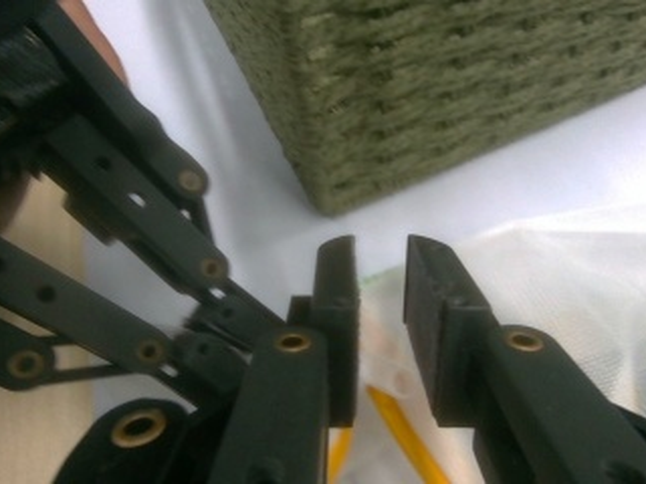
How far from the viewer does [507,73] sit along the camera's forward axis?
0.524 feet

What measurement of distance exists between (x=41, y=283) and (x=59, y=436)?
0.140 metres

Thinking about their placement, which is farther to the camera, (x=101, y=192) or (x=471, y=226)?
(x=471, y=226)

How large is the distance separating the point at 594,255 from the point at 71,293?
174 mm

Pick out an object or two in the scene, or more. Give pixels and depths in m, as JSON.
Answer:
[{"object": "basket", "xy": [477, 91], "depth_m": 0.161}, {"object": "bag", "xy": [598, 303], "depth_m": 0.156}]

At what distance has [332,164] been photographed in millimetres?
157

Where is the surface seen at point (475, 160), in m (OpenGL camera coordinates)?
(0.069, 0.037, -0.195)

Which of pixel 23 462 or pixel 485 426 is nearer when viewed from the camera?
pixel 485 426

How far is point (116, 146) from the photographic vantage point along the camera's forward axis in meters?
0.083

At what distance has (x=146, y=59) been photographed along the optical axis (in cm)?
26.2

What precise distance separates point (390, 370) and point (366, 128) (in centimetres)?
8.5

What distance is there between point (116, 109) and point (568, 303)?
15.7 centimetres

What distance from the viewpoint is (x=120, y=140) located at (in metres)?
0.082

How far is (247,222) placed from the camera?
0.648 feet

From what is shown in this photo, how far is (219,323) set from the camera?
9.6cm

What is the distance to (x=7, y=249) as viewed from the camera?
71 millimetres

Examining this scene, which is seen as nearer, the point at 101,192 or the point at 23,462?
the point at 101,192

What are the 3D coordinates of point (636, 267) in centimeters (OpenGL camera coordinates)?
(12.0, -1.0, -16.2)
